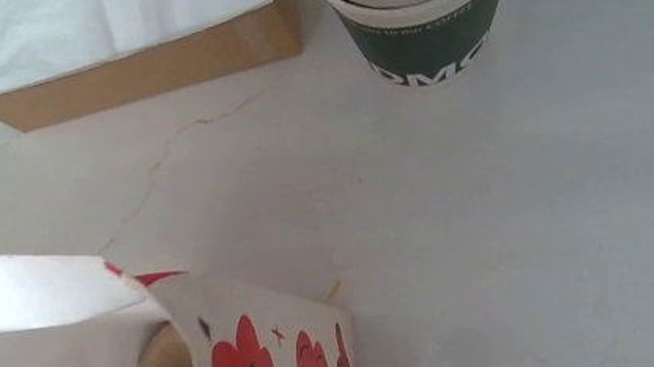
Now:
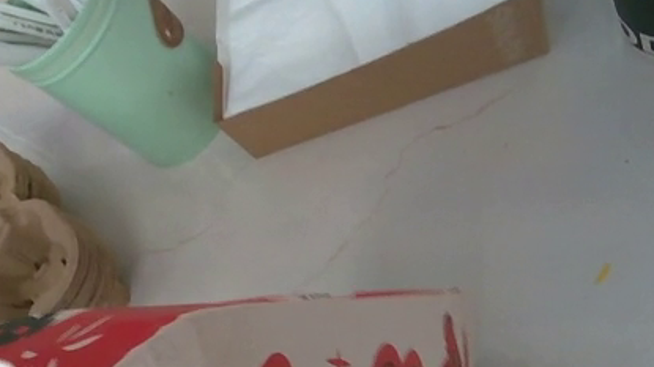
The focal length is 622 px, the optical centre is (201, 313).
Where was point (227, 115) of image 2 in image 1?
out of view
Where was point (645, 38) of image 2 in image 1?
[376, 68]
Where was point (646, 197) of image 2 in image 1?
[373, 219]
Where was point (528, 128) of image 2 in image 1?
[281, 134]
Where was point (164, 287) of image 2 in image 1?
out of view
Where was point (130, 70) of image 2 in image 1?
out of view
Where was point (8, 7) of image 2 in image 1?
out of view
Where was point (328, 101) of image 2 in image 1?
[88, 87]
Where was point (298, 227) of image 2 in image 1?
[68, 216]
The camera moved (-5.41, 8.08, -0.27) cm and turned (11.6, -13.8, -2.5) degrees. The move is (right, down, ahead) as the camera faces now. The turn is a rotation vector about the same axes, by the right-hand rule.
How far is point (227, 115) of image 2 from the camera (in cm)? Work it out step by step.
Match in image 1: out of view, so can't triangulate
Depth by eye ~ 43.5 cm
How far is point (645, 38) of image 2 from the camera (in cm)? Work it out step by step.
Match in image 1: (376, 68)
Lens distortion: small
Corrected for the turn = (376, 68) rotated by (-11.6, 13.8, 2.5) degrees = (546, 199)
Shift in y = 199 - 38 = 161 px
Pixels from centre = 199 - 313 = -114 px
Depth = (focal length * move down - pixels from centre * move ahead) / shift = (622 * 8.08 - (-114) * (-0.27)) / 161 = (5025.76 - 30.78) / 161 = 4994.98 / 161 = 31.0 cm
